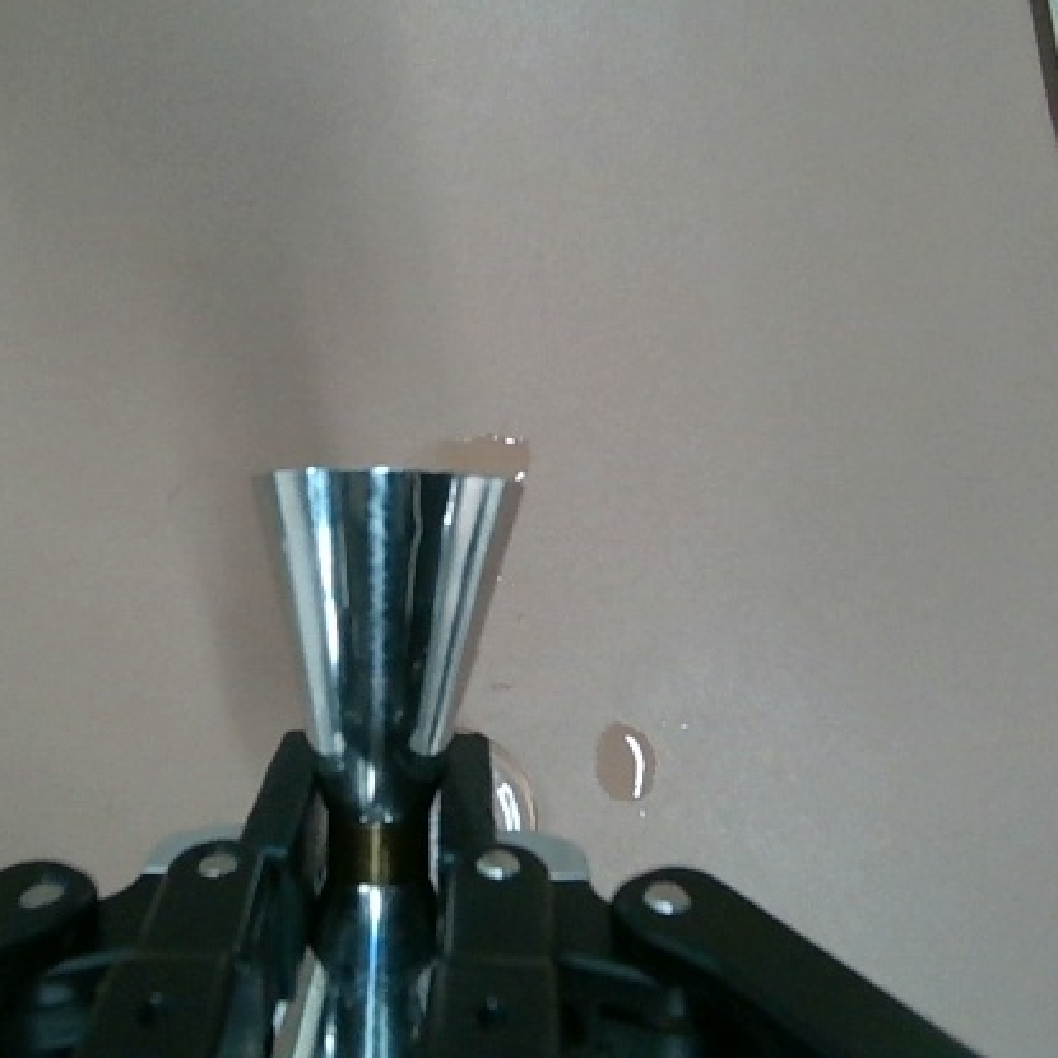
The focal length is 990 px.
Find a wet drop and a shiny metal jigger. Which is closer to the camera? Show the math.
Wet drop: pixel (625, 760), depth ~ 35.2 cm
Shiny metal jigger: pixel (386, 587), depth ~ 13.4 cm
Depths: 13.4 < 35.2
Closer: shiny metal jigger
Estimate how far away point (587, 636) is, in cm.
35.2
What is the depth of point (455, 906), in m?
0.110
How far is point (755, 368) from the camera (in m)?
0.348
